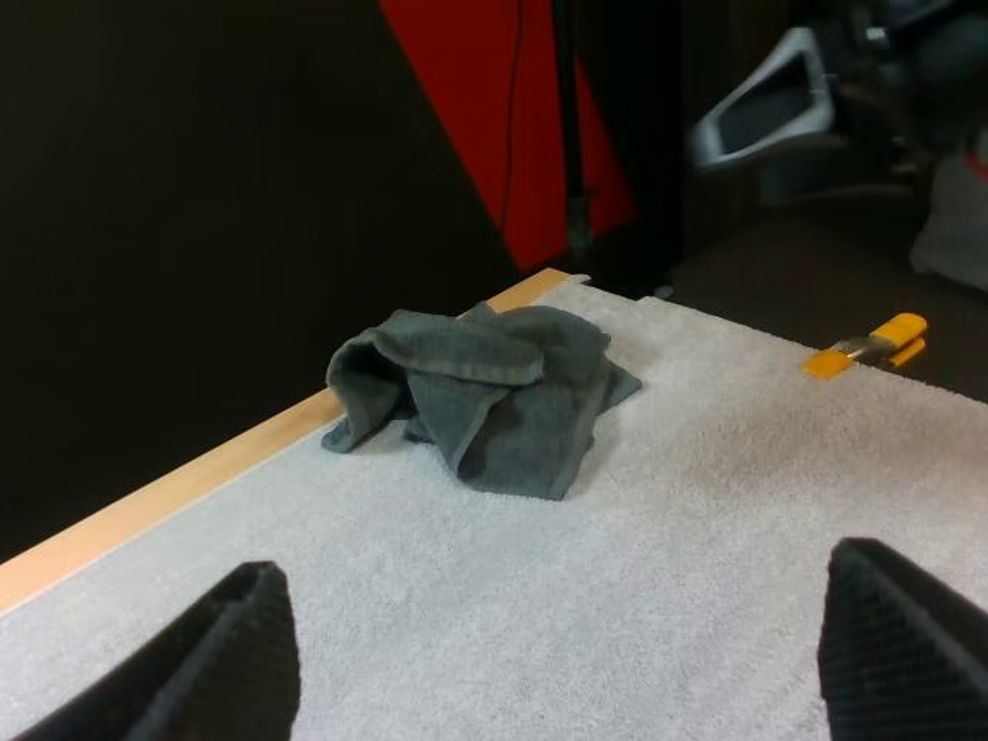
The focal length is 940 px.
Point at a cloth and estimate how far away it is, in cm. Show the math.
Pixel: (510, 389)
Opposite edges: (327, 374), (603, 410)
Size in pixels = √((603 − 327)² + (410 − 374)²) = 278 px
Actual size ≈ 21.7 cm
Depth = focal length × actual size ÷ size in pixels = 940 × 21.7 ÷ 278 = 73.4 cm
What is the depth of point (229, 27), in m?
1.17
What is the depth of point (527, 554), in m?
0.62
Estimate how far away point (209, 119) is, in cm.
118.0
